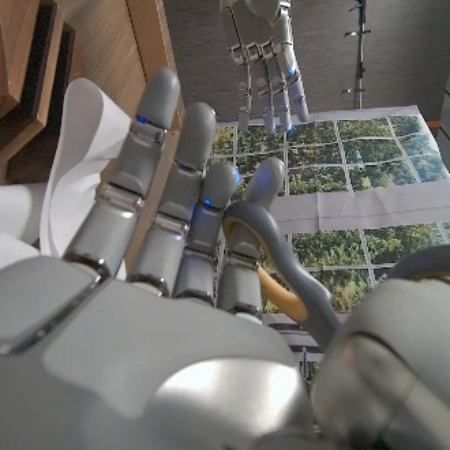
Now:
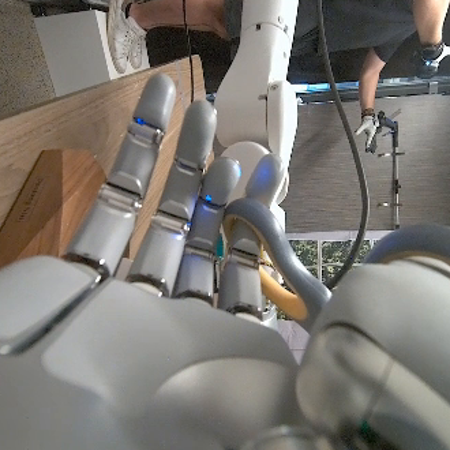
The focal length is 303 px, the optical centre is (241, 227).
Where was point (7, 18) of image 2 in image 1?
out of view
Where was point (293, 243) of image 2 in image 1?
[259, 129]
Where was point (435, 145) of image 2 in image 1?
[402, 21]
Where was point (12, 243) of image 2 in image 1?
out of view
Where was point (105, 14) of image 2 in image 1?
out of view
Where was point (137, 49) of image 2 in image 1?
out of view
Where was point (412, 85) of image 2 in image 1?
out of view
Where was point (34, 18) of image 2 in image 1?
out of view
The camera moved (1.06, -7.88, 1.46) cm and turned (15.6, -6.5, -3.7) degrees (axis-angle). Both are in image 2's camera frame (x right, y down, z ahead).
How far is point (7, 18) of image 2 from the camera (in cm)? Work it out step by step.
Match in image 1: out of view, so can't triangulate
Depth by eye ~ 121.0 cm
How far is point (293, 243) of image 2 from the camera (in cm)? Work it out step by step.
Match in image 1: (259, 129)
Lens distortion: small, but non-square pixels can throw off triangulation
Depth by eye ~ 126.3 cm
